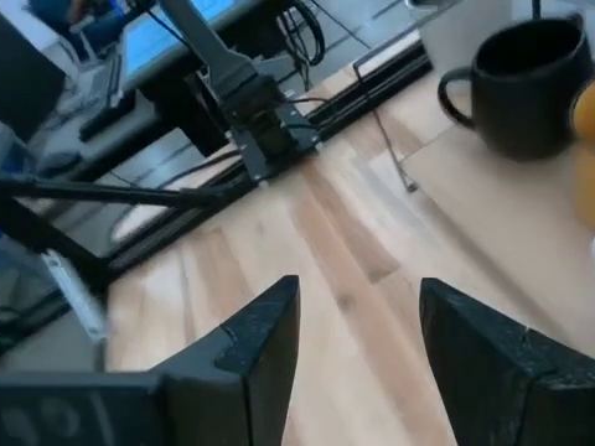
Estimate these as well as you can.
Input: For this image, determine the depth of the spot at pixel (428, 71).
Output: I'd estimate 25.9 inches.
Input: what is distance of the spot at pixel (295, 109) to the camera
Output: 27.0 inches.
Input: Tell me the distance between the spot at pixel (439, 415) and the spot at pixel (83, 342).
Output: Roughly 21.2 inches.
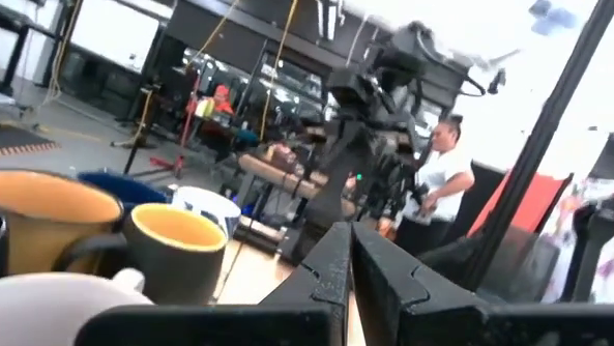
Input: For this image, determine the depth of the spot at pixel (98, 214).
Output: I'd estimate 13.8 inches.
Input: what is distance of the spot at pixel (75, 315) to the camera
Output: 7.4 inches.
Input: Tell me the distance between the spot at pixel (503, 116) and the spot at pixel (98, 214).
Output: Roughly 196.5 inches.
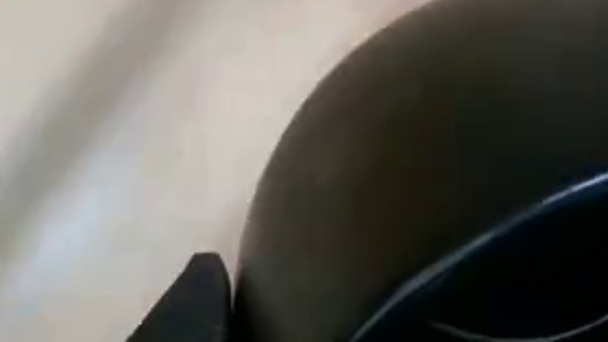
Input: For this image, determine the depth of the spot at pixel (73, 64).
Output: I'd estimate 7.5 inches.
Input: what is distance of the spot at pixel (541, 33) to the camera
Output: 3.4 inches.
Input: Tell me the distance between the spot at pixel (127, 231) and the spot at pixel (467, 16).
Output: Roughly 6.4 inches.
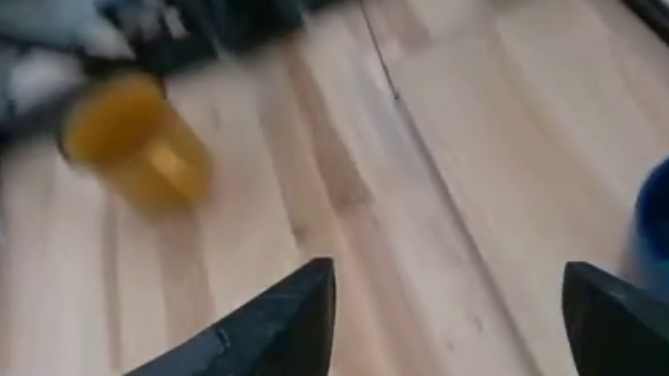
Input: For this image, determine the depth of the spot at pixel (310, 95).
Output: I'd estimate 25.1 inches.
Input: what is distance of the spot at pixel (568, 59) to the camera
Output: 19.0 inches.
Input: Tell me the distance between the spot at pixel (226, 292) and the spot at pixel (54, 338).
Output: Roughly 7.2 inches.
